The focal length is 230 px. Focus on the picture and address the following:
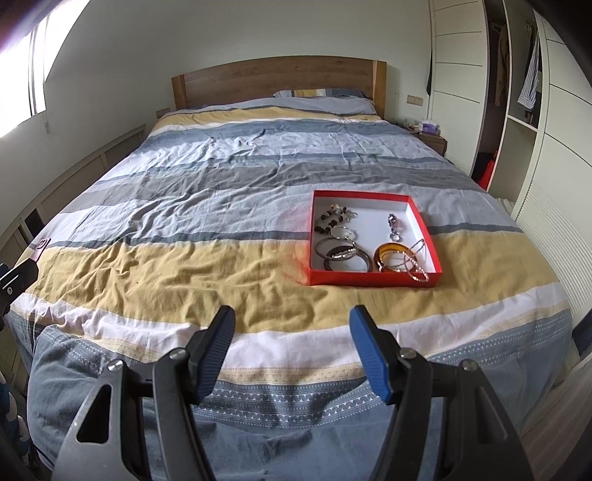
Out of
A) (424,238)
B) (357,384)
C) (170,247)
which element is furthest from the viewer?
(170,247)

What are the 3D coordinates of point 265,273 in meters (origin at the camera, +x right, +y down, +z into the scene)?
(-0.041, 0.037, 0.336)

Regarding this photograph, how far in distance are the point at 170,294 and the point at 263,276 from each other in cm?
14.6

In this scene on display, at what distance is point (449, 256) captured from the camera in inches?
13.35

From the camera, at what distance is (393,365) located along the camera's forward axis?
0.226 feet

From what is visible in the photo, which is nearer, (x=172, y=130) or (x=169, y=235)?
(x=169, y=235)

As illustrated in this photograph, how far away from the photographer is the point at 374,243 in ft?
1.254

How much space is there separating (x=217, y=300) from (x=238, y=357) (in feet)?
0.285

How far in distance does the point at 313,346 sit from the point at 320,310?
59 millimetres

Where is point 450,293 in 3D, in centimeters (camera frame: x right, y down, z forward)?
(24.2, 6.8, 28.5)

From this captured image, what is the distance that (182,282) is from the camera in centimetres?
31.9

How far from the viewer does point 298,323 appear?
28.0 cm

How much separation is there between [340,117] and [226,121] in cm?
75.7

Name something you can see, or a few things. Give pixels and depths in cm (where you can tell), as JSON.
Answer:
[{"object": "bed", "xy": [222, 185], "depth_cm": 56.0}, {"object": "dark bead bracelet", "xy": [329, 220]}, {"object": "rhinestone bracelet", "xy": [416, 268]}, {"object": "wooden headboard", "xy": [277, 80], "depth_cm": 147.9}, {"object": "pillow", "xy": [315, 94], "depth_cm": 149.1}, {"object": "amber bangle", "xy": [392, 257]}]

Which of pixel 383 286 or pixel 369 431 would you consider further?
pixel 383 286

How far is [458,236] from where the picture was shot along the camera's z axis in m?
0.367

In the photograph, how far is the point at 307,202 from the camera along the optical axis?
48.2 cm

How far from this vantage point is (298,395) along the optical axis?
20.6cm
